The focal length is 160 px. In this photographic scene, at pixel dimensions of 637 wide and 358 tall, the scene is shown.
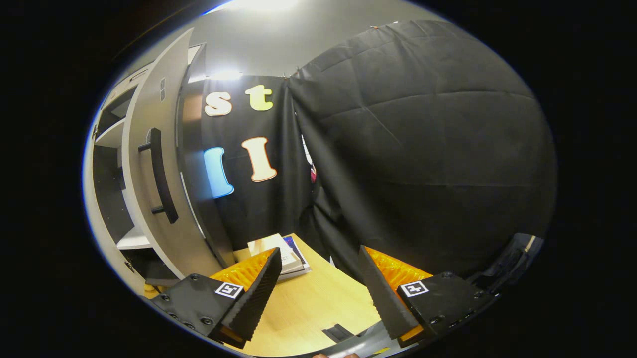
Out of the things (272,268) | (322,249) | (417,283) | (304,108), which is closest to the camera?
(417,283)

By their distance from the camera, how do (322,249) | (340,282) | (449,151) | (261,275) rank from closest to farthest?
(261,275), (449,151), (340,282), (322,249)

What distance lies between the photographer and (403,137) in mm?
510

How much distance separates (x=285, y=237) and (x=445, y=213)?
73.0 centimetres

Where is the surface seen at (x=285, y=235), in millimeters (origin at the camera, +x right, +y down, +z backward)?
(-231, 417, -1030)

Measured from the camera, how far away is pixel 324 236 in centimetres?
110.4

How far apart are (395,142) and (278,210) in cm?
84.6

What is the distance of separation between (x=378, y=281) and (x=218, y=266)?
0.471 meters

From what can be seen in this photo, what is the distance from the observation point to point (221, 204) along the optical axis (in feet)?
2.467

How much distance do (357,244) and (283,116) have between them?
1116 mm

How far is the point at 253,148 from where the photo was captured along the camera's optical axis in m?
0.925

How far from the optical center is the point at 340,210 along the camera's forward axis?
90.0cm

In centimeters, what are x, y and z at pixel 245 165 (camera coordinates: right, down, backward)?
(-44.9, -12.0, -88.9)

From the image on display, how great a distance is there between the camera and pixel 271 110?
1.017 m

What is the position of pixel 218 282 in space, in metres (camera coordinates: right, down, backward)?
(-0.062, 0.070, -0.063)

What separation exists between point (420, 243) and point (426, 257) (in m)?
0.088

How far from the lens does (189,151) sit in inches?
13.54

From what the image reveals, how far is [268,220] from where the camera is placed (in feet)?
3.173

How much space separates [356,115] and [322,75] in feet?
1.394

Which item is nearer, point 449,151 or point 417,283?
point 417,283

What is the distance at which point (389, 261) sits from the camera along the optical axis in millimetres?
104

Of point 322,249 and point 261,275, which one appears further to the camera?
point 322,249

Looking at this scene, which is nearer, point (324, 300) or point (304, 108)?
point (324, 300)
